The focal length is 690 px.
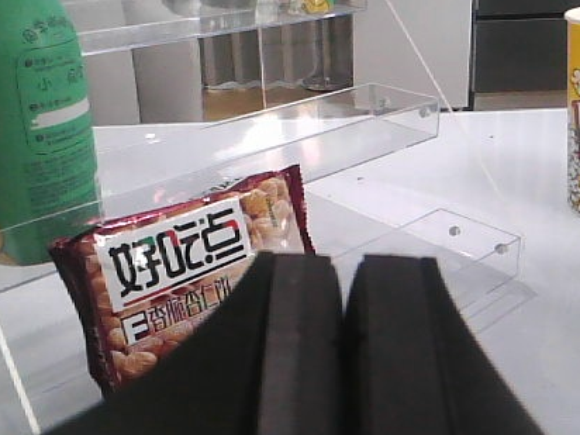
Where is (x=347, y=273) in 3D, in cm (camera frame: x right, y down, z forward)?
(4.5, 4.4, 54.6)

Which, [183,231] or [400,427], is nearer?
[400,427]

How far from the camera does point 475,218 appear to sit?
2.052 ft

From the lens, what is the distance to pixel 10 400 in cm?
44.1

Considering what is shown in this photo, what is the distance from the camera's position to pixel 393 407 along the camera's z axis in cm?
7.8

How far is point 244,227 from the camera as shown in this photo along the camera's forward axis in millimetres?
382

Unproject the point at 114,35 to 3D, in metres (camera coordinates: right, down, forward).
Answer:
(-0.107, -0.111, 0.426)

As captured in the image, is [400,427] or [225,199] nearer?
[400,427]

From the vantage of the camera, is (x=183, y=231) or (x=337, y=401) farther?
(x=183, y=231)

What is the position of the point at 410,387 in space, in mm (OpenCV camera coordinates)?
(14, 19, 81)

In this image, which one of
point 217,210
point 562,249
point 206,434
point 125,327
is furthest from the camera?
point 562,249

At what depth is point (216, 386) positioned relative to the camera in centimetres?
8.0

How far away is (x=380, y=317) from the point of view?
95 mm

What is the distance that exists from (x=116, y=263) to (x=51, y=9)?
128mm

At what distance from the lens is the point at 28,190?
0.357 meters

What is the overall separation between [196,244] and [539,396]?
8.55 inches

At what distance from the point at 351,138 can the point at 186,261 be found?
0.173 metres

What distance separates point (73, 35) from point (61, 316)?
242 millimetres

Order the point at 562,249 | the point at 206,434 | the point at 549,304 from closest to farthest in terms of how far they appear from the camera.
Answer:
the point at 206,434 < the point at 549,304 < the point at 562,249

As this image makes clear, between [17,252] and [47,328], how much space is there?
16.3cm

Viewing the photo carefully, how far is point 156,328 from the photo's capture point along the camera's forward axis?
354mm

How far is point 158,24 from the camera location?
440mm

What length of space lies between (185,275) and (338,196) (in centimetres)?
35.0
